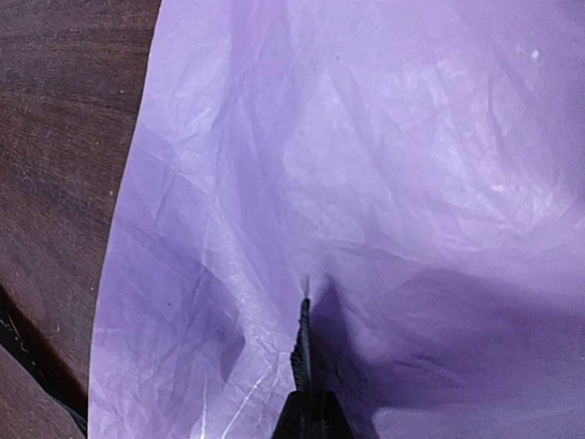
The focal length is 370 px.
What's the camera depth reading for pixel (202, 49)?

126mm

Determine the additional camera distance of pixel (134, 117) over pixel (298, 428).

63mm

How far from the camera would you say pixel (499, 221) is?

89mm

